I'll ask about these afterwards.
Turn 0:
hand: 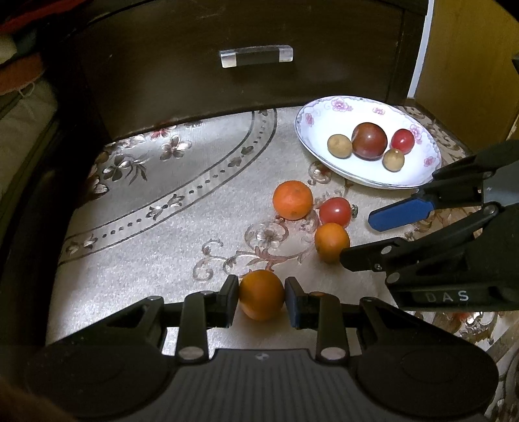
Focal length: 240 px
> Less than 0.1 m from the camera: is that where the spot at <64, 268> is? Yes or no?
No.
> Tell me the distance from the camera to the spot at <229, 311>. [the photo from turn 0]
Depth: 0.107 m.
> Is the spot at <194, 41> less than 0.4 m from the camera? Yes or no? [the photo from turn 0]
Yes.
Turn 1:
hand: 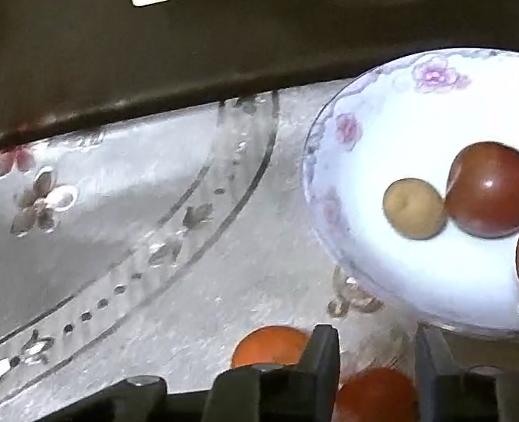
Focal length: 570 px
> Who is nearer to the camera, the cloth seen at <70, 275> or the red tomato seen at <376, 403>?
The red tomato is closer to the camera.
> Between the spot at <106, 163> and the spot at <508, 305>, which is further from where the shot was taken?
That's the spot at <106, 163>.
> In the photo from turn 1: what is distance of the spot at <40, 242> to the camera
Approximately 0.291 m.
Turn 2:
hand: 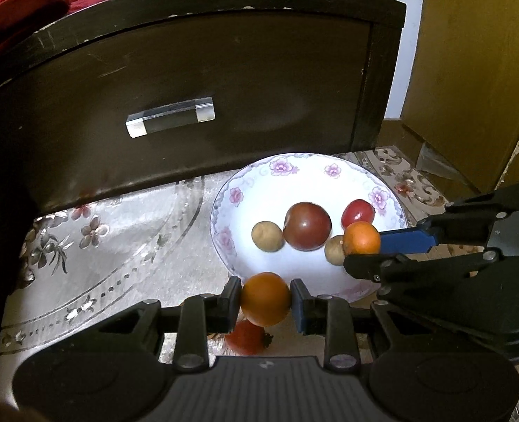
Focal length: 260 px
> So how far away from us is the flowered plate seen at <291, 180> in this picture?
It's roughly 0.291 m from the lens.
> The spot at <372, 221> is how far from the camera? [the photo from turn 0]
Around 0.182 m.
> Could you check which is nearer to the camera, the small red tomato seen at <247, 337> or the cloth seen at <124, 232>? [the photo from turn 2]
The small red tomato is the nearer one.
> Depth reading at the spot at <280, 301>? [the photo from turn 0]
0.143 m from the camera.
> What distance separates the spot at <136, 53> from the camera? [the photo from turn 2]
Looks like 0.192 m.
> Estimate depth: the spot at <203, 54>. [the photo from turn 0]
The depth is 0.238 m.
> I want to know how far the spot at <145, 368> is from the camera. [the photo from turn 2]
Looks like 0.052 m.
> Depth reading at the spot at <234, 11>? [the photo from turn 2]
It's about 0.189 m away.
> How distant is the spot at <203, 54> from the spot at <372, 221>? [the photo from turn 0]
It's about 0.271 m.
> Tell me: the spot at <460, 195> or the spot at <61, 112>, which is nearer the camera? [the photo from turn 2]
The spot at <61, 112> sits closer.
